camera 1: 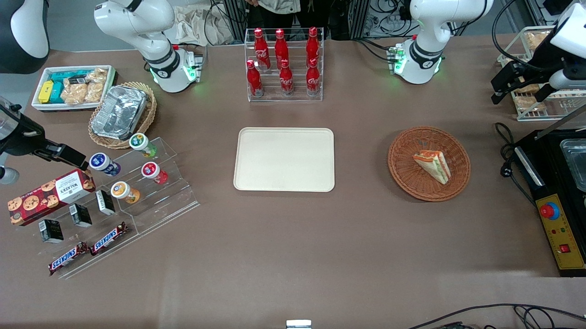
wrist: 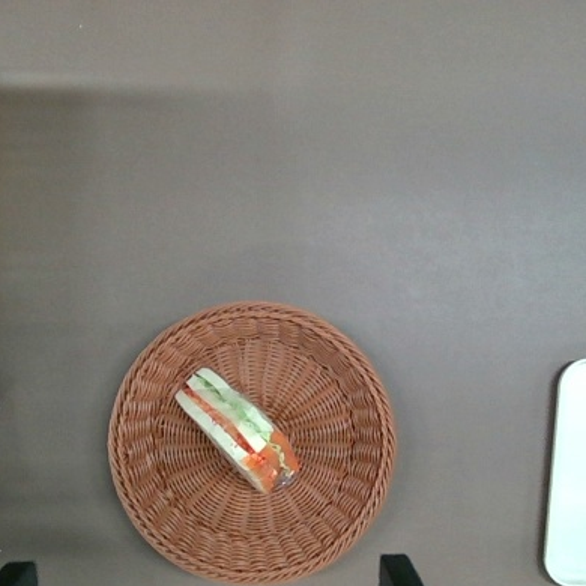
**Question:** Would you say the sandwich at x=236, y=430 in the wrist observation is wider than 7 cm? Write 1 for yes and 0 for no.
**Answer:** 0

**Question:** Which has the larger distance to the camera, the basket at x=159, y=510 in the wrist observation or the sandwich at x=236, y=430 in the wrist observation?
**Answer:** basket

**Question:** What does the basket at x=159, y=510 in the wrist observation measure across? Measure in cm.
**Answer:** 29.5

